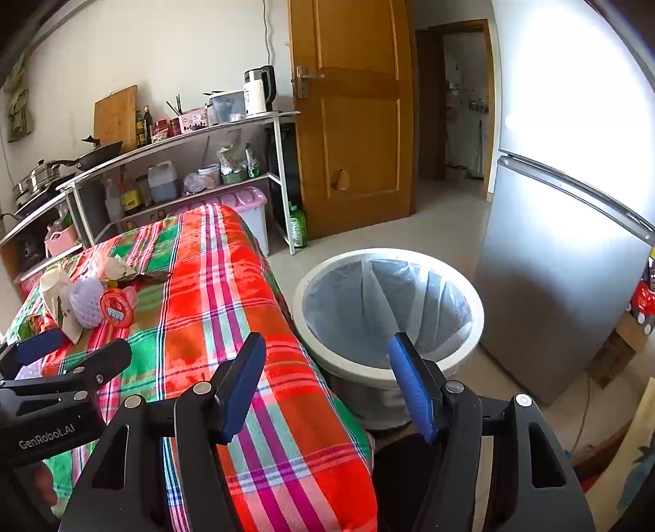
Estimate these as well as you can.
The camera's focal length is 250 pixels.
Which object, the wooden door at pixel x=352, y=123 or the white bin at pixel x=389, y=311, has more distance to the camera?
Answer:
The wooden door is farther.
Could you tell me how far apart the wooden door at pixel x=352, y=123 and the red lid at pixel x=117, y=313 really are?
Answer:
About 135.5 cm, straight-line.
how far away is the white bin at pixel x=389, y=311 from the spot at pixel x=324, y=301
Answer:
The distance is about 13.2 cm.
Which one is deeper in the image, the spot at pixel x=324, y=301 or the red lid at pixel x=117, y=313?
Answer:
Probably the spot at pixel x=324, y=301.
depth from camera for the spot at pixel x=373, y=359
Answer:
That's 44.9 cm.
When you look at this picture and think about how far things are from the camera, which would you say is nearer, the spot at pixel x=388, y=73 or the spot at pixel x=219, y=311?
Answer:
The spot at pixel x=219, y=311 is closest.
Between the spot at pixel x=197, y=284 and the spot at pixel x=219, y=311, how far is it?
Answer:
Close to 6.3 cm.
When you look at this photo, can you tell me which of the two, the spot at pixel x=252, y=411 or the spot at pixel x=197, y=284, is positioned farther away from the camera that took it?
Answer:
The spot at pixel x=197, y=284, by depth.
